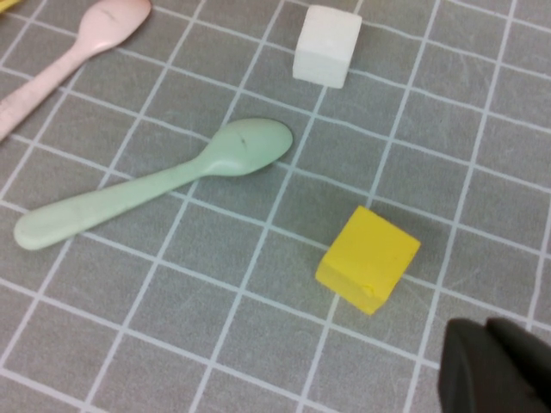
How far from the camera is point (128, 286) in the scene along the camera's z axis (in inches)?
10.86

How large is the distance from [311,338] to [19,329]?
148 millimetres

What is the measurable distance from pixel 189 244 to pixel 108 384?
0.080m

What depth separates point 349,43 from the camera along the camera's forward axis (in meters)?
0.306

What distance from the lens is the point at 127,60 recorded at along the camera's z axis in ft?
1.082

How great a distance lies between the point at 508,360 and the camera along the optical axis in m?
0.095

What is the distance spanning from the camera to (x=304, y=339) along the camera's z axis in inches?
10.54

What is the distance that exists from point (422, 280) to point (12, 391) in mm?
214

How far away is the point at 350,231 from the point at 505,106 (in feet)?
0.491

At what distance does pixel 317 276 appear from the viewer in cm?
27.4

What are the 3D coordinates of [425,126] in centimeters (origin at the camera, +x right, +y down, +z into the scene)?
(9.2, -5.6, 31.8)

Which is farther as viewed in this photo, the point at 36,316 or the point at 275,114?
the point at 275,114

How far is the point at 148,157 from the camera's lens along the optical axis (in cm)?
30.5

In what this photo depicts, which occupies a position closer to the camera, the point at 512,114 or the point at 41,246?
the point at 41,246

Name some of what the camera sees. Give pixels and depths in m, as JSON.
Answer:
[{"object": "mint-green spoon", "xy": [156, 184], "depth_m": 0.292}]

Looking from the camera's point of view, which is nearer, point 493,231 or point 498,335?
point 498,335

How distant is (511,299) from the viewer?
278 mm

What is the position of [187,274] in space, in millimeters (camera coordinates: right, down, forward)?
(-46, 30, 279)
